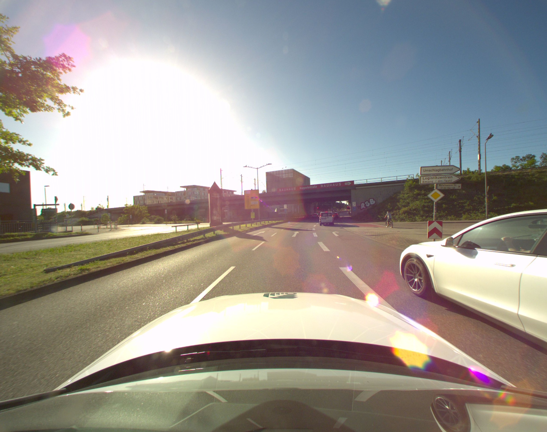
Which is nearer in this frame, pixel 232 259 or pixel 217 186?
pixel 232 259

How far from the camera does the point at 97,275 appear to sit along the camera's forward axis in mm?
5248

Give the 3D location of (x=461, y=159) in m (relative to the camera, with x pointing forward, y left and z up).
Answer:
(40.43, -36.39, 10.79)

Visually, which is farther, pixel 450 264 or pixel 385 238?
pixel 385 238

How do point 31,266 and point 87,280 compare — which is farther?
point 31,266

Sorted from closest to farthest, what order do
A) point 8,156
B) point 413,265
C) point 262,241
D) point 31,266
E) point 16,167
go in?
point 413,265
point 8,156
point 16,167
point 31,266
point 262,241

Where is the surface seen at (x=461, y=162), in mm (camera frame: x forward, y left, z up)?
(40481, -36456, 10117)

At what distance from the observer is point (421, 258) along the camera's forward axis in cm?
364

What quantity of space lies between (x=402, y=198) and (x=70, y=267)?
37.6 m

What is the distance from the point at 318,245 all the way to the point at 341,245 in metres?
1.19

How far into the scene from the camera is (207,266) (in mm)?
6342

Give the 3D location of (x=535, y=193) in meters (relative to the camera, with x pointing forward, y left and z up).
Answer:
(25.44, -32.02, 2.57)

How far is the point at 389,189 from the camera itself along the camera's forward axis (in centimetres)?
3835

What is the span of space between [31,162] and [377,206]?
40.0 meters

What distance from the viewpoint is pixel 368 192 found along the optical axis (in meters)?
40.2

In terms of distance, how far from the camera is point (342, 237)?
1403cm

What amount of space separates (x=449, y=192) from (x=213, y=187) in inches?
1310

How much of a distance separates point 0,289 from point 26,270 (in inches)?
92.0

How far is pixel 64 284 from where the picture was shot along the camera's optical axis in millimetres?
4463

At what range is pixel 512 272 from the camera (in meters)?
2.27

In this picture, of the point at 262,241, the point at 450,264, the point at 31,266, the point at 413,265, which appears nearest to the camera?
the point at 450,264

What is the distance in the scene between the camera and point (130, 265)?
6342 mm

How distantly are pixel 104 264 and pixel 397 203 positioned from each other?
35779 mm
